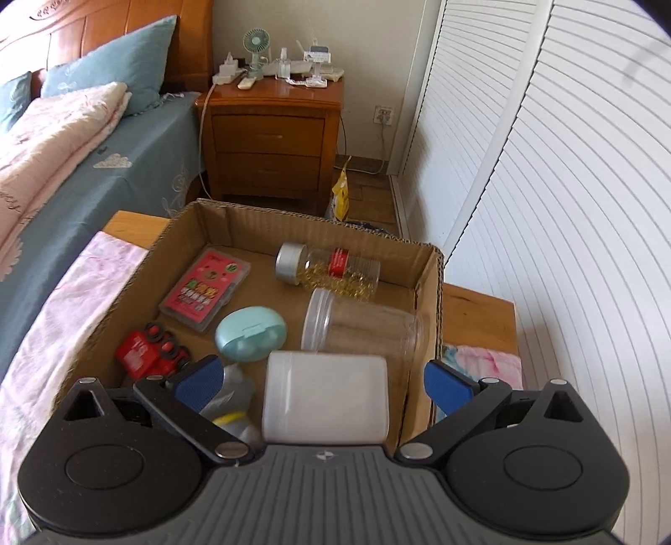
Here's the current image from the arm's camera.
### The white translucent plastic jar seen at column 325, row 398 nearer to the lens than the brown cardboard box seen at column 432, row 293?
yes

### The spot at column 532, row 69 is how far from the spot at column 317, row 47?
0.773 m

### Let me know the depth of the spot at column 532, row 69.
0.350 m

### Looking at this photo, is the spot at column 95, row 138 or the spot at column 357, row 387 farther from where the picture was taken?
the spot at column 95, row 138

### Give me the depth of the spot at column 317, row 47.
0.846 m

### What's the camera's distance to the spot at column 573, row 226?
0.317 m

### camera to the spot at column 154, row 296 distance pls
0.266 m

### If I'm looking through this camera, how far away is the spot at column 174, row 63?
0.848 m

